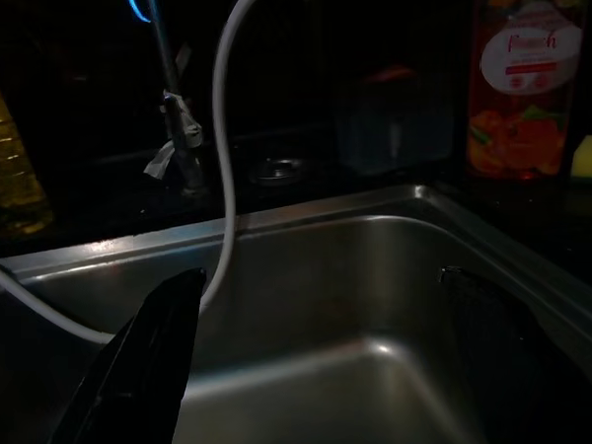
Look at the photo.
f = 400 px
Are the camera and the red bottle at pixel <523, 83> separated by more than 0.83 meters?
No
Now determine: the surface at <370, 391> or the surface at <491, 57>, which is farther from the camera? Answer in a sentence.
The surface at <370, 391> is further away.
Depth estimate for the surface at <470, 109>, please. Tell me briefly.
0.415 meters.
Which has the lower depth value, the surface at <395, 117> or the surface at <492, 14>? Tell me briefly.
Closer: the surface at <492, 14>
